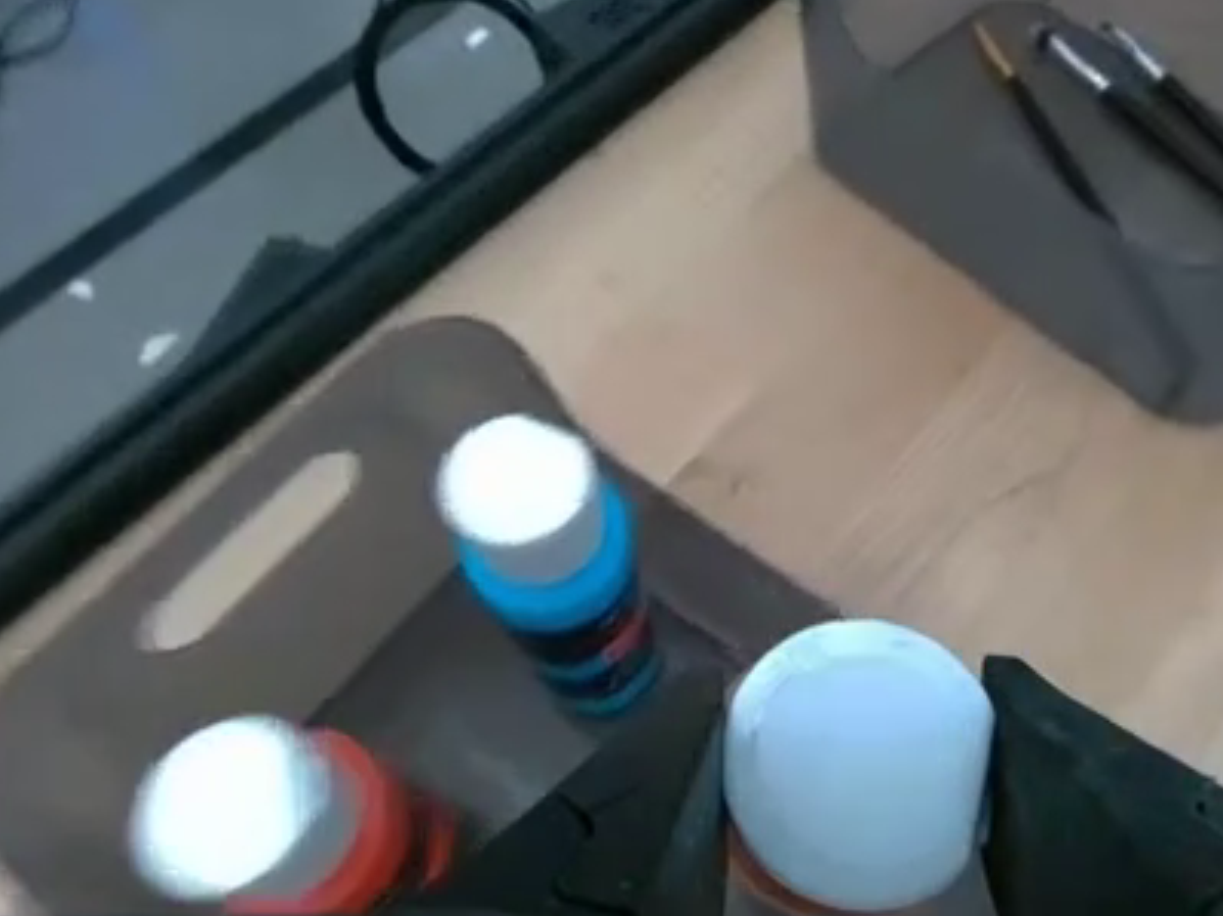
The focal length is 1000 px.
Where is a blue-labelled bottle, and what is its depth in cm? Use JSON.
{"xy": [528, 497], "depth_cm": 17.7}
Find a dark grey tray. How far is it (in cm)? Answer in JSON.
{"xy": [357, 647], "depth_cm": 26.7}
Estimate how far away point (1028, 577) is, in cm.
28.2
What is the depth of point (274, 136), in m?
1.568
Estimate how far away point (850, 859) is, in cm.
9.0
